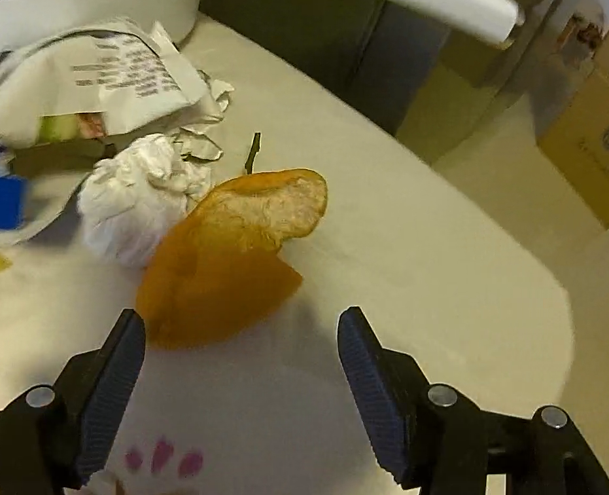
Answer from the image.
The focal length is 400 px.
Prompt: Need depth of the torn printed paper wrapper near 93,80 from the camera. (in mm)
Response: 120 mm, roughly.

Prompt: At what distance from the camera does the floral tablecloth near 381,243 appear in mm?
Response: I'd say 192 mm.

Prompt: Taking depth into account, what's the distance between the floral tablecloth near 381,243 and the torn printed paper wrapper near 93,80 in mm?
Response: I get 144 mm.

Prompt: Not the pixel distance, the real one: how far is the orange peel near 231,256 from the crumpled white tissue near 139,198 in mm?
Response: approx 37 mm

